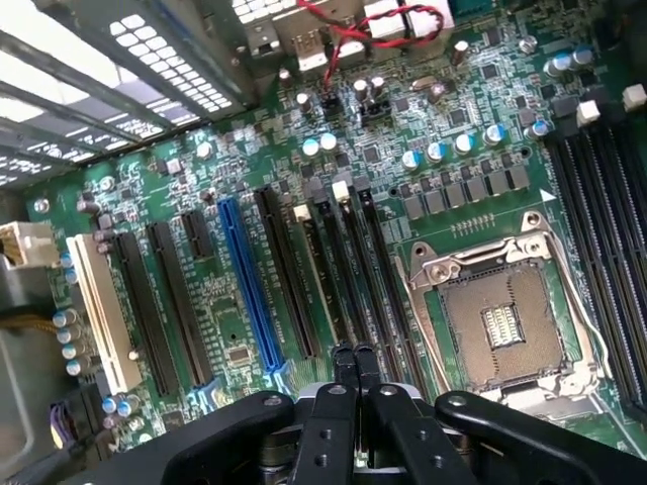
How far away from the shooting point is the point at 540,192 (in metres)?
0.194

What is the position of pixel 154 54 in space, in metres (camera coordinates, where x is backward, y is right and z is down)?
(-0.136, -0.058, -0.066)

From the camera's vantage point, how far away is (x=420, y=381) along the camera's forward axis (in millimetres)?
200

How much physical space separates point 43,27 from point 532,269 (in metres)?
0.212

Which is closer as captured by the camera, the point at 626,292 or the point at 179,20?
the point at 179,20

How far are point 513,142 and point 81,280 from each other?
0.230 meters

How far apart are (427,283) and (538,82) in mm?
112

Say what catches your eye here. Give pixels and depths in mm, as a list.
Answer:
- motherboard (425,171): 199 mm

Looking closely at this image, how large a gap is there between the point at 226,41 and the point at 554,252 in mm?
181

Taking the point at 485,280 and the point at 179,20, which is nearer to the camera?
the point at 179,20

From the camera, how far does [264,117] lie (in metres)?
0.208

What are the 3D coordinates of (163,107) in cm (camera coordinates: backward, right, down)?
(-18.0, -7.2, -6.3)

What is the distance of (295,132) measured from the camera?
0.678 ft

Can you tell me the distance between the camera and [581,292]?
0.193 metres

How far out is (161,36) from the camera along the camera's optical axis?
128mm

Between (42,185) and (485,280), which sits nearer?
(485,280)

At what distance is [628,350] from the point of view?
0.191 meters

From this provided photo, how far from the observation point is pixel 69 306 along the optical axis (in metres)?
0.223
